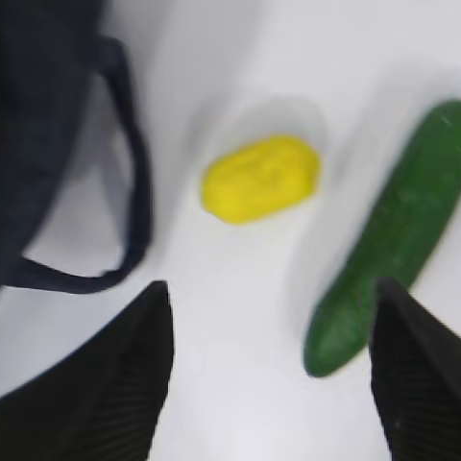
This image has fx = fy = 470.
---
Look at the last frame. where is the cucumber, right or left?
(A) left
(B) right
(B) right
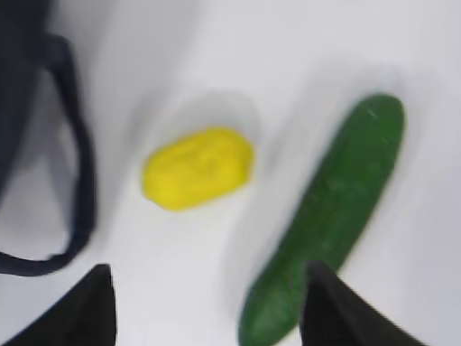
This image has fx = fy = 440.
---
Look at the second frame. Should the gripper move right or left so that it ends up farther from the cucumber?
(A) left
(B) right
(A) left
